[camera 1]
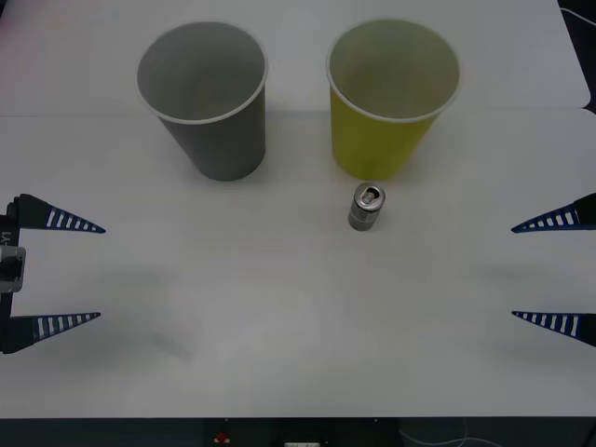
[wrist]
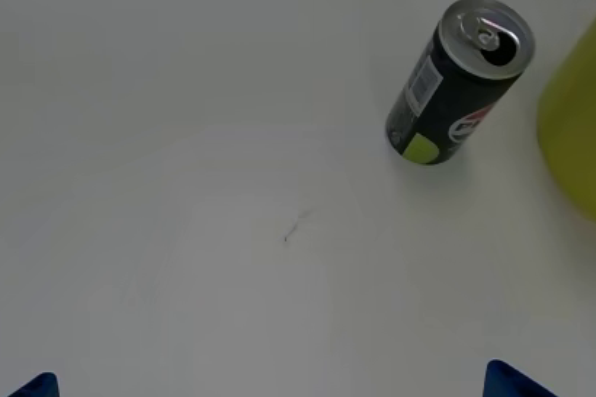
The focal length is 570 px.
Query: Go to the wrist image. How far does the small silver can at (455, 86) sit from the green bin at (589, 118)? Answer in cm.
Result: About 10.3 centimetres
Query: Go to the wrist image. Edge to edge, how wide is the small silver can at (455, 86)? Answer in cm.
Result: About 4.9 centimetres
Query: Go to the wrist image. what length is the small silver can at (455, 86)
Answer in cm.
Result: About 10.8 centimetres
